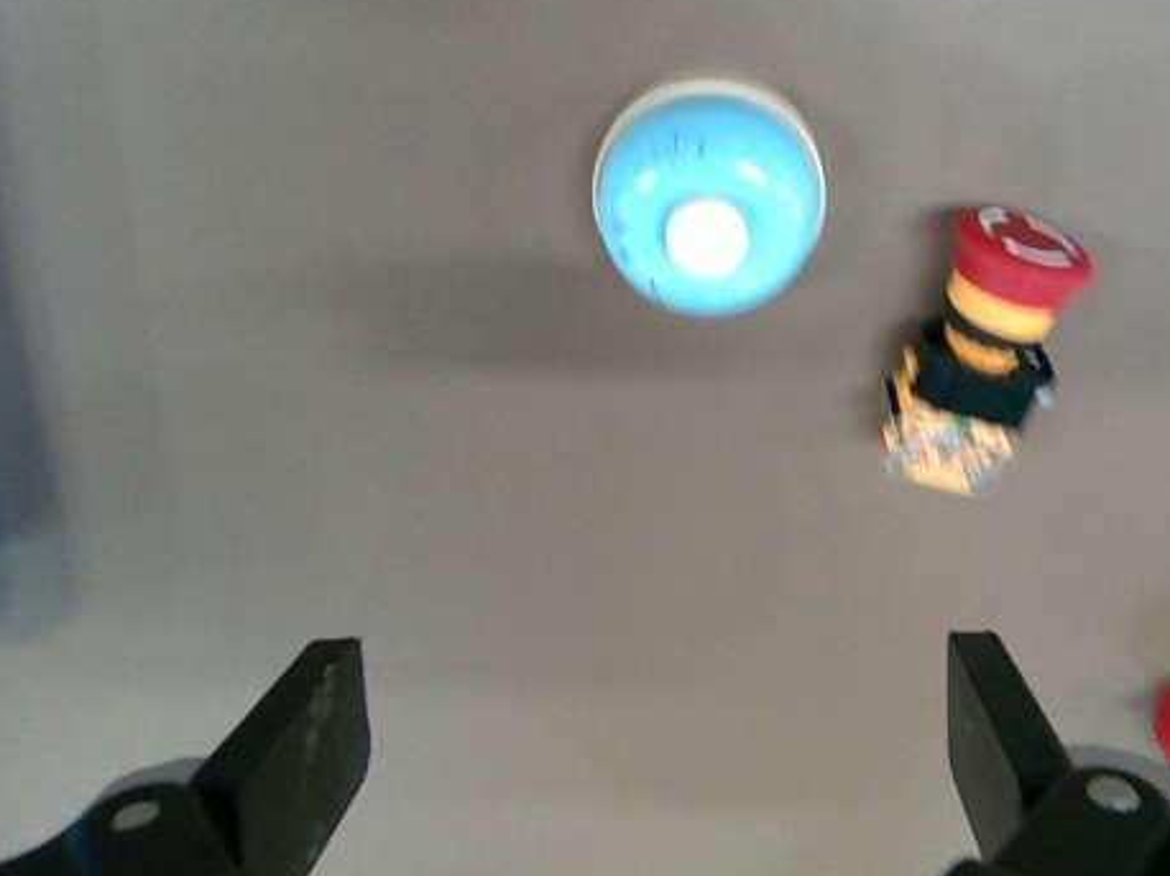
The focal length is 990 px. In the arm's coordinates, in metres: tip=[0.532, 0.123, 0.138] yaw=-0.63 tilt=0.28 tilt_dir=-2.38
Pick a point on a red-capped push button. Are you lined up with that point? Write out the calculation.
Red-capped push button: pixel (989, 346)
Spot straight below the gripper: (703, 306)
Offset right in the picture ≈ 0.079 m
Offset up in the picture ≈ 0.000 m
Picture right, in the arm's axes = (cos(yaw), sin(yaw)) = (cos(-0.63), sin(-0.63)) = (0.808, -0.589)
Picture up, in the arm's axes = (-sin(yaw), cos(yaw)) = (0.589, 0.808)
Move = offset right · picture right + offset up · picture up = 0.079 · (0.808, -0.589) + 0.000 · (0.589, 0.808) = (0.064, -0.047) m
Target = tip + move = (0.532, 0.123) + (0.064, -0.047) = (0.596, 0.076) m
Distance to move = √(0.064² + (-0.047)²) = 0.079 m
Lined up (within 0.02 m)? 0.079 ≥ 0.02, so no
